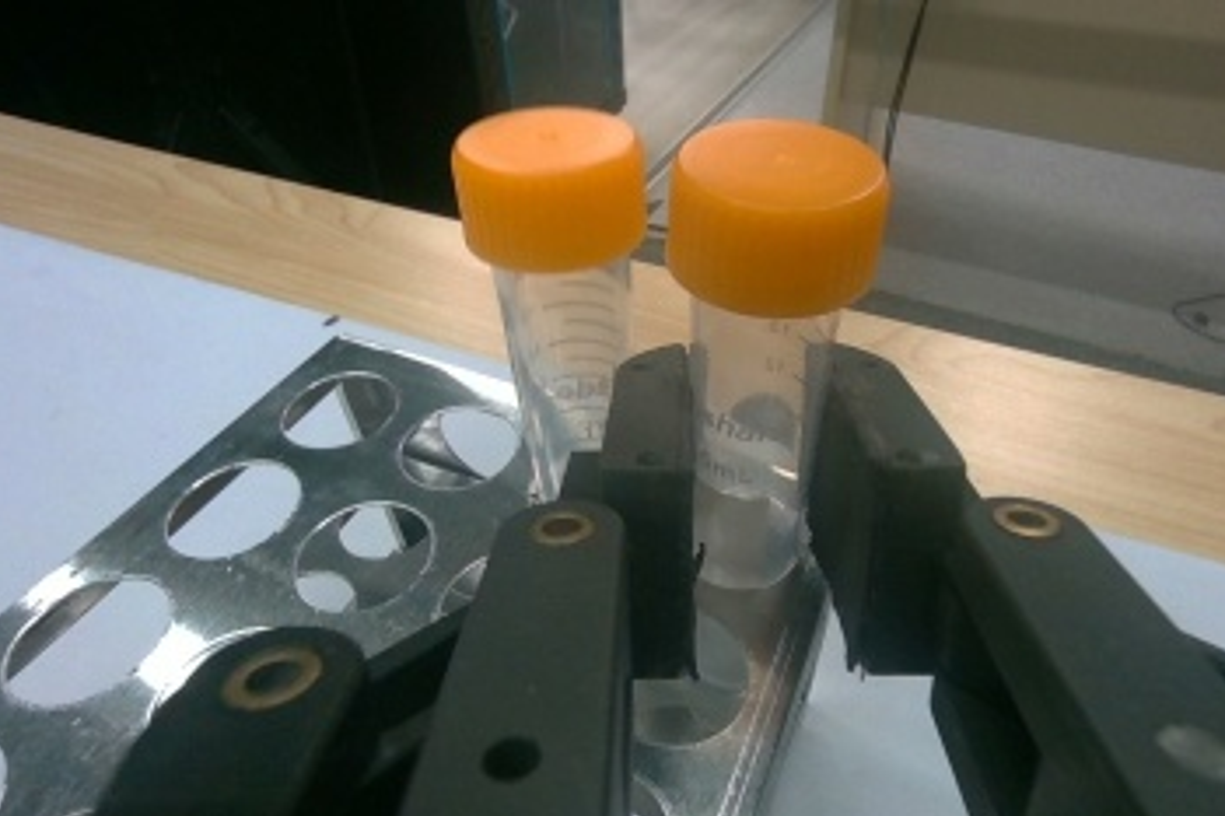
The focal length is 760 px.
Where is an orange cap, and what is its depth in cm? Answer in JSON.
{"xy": [544, 162], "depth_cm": 7.8}
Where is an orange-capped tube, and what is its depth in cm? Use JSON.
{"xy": [782, 190], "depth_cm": 5.9}
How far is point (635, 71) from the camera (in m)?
2.319
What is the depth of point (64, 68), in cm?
114.0
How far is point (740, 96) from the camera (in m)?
2.201
